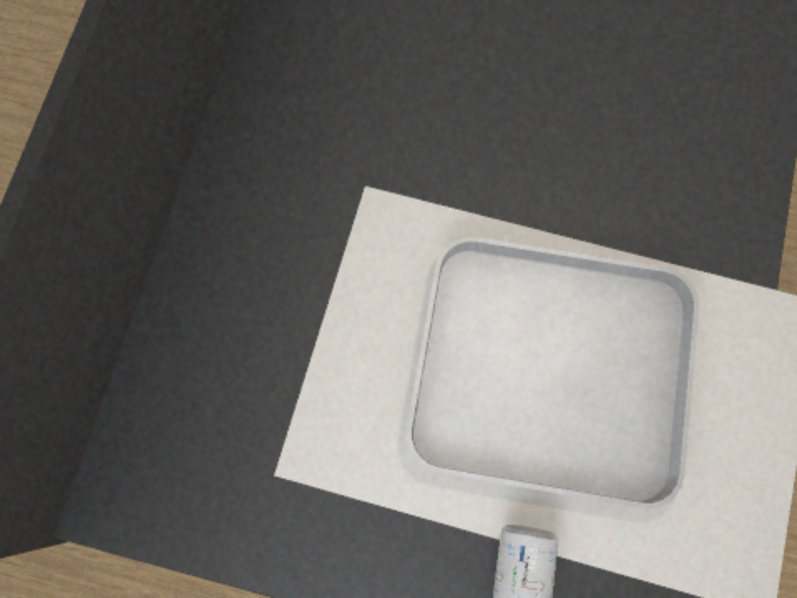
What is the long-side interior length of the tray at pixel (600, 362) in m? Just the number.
0.317
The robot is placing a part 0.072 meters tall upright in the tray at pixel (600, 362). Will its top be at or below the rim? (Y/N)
N
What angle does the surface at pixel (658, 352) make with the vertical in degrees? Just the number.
90
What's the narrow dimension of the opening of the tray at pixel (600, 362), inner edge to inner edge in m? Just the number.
0.280
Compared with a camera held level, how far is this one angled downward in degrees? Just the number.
77
